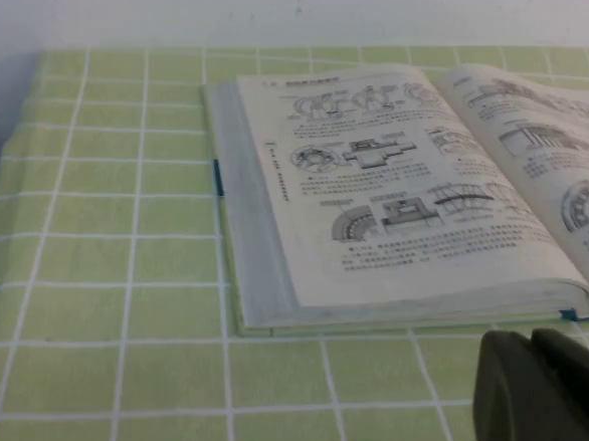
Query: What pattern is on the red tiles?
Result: The tiles are green and plain.
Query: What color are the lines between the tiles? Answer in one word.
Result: White
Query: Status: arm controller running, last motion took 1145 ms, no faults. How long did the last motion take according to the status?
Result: The last motion took 1145 ms.
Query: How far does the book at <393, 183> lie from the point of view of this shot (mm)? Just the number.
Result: 394
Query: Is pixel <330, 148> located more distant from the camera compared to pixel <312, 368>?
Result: yes
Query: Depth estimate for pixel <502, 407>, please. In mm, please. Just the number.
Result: 96
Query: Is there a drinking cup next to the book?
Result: No, there is no cup in view.
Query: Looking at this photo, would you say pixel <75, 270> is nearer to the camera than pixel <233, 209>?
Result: yes
